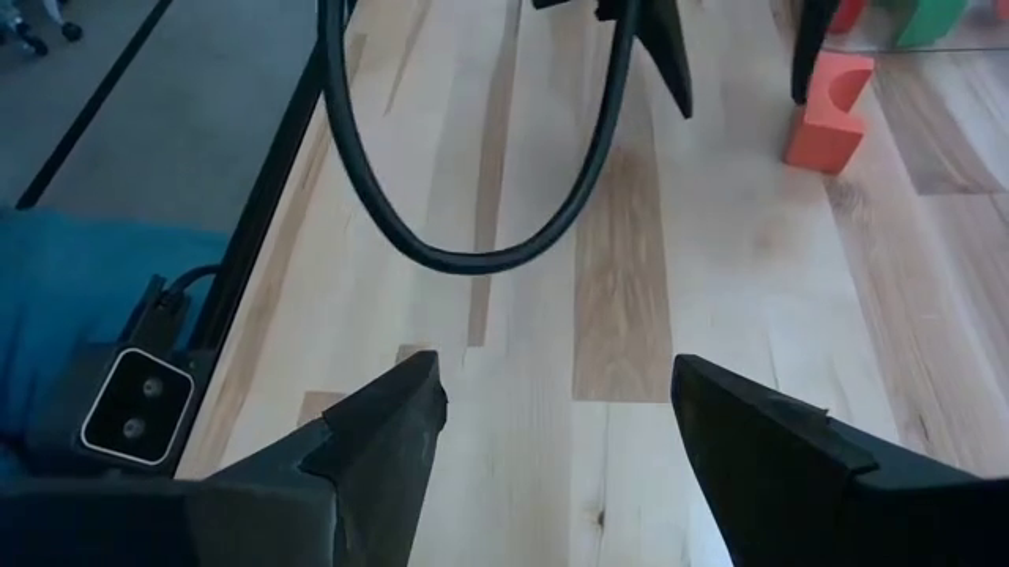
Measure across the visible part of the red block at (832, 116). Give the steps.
Physical span ≈ 6.4 cm
Endpoints: (816, 171), (851, 56)
Span in the image = √((851 − 816)² + (171 − 56)²) = 120 px
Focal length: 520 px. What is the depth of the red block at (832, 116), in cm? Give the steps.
Distance from the camera = focal length × physical span / span in the image = 520 × 6.4 / 120 = 27.7 cm
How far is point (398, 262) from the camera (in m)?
0.285
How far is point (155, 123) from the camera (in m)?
1.765
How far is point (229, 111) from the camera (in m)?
1.743
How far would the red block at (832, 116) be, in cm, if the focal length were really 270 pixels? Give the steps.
Distance from the camera = focal length × physical span / span in the image = 270 × 6.4 / 120 = 14.4 cm
